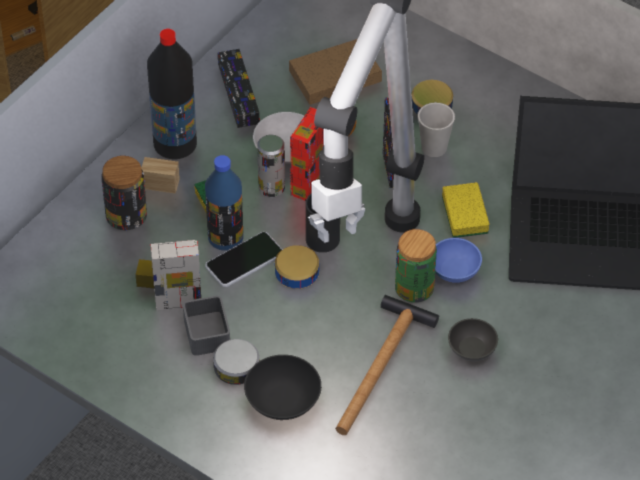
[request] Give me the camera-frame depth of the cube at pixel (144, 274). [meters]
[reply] 4.13 m
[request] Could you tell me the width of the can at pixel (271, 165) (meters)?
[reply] 0.05 m
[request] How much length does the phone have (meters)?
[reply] 0.14 m
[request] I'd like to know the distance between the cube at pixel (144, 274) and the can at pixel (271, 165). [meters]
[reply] 0.33 m
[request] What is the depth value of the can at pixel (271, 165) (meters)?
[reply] 4.22 m
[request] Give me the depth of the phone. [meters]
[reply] 4.19 m
